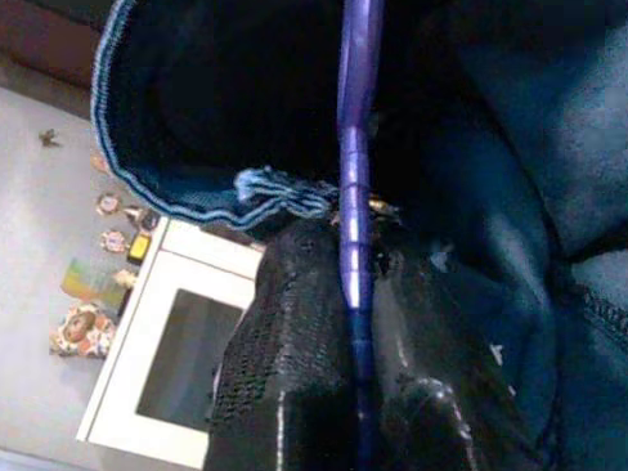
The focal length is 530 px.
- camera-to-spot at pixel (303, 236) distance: 0.080 m
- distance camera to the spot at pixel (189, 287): 0.980 m
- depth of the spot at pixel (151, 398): 0.947 m
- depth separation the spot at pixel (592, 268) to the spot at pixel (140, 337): 0.794 m
